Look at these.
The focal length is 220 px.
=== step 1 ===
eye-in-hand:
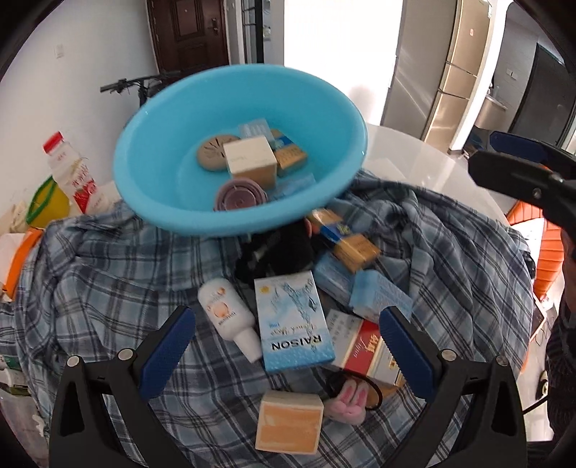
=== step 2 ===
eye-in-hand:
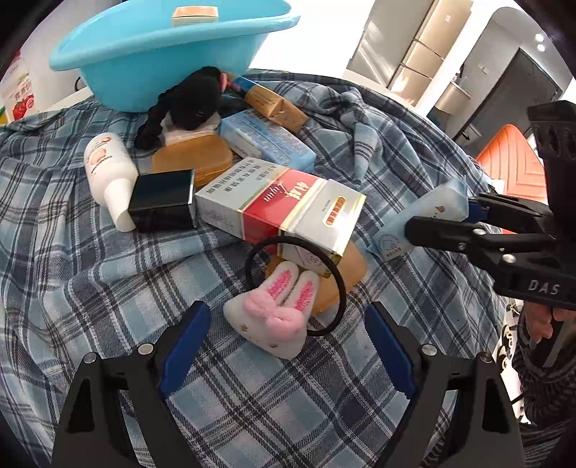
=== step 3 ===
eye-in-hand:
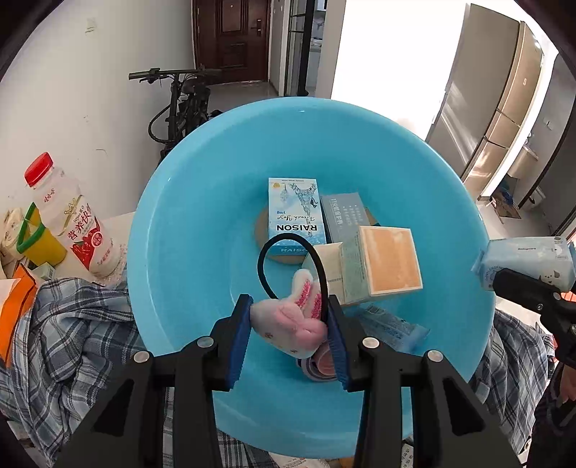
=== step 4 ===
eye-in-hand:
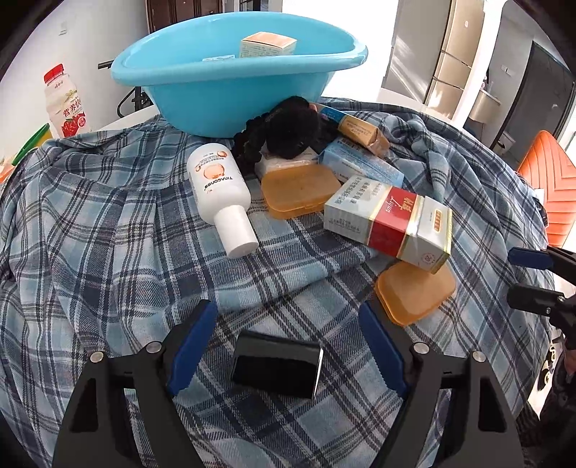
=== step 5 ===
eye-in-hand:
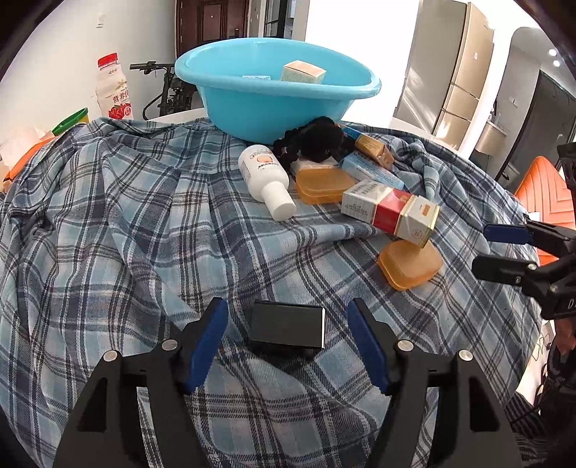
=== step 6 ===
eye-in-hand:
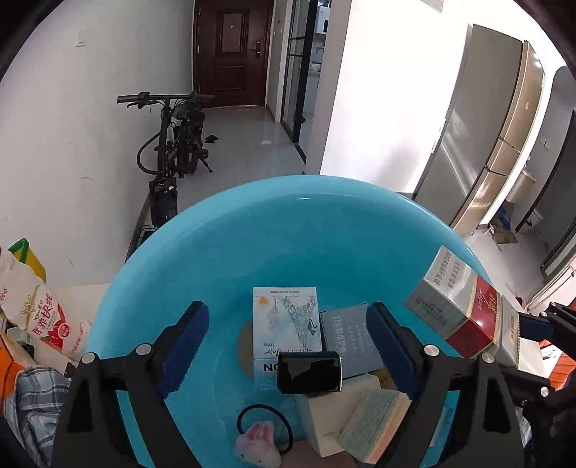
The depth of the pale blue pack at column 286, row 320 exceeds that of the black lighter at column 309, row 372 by 0.047 m.
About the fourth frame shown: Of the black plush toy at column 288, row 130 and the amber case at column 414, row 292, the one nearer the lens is the amber case.
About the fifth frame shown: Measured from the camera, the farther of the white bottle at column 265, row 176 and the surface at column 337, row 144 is the surface at column 337, row 144.
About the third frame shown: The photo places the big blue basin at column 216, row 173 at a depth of 0.186 m.
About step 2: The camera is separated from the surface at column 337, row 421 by 0.100 m.
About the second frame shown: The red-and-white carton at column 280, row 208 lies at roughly 0.112 m from the camera.
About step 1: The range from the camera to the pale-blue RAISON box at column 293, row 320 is 0.176 m.
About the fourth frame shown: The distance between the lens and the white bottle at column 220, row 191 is 0.136 m.
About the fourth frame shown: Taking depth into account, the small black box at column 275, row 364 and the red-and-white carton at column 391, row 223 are 0.106 m apart.
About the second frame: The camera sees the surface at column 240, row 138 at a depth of 0.152 m.
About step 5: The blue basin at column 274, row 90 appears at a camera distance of 0.172 m.
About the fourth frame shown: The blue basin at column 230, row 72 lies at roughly 0.111 m from the camera.
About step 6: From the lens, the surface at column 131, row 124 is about 1.044 m away.
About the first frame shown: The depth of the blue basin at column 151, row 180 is 0.224 m.
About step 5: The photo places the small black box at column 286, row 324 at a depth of 0.117 m.
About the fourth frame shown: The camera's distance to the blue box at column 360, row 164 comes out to 0.173 m.
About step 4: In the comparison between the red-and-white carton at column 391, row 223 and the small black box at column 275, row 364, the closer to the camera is the small black box.
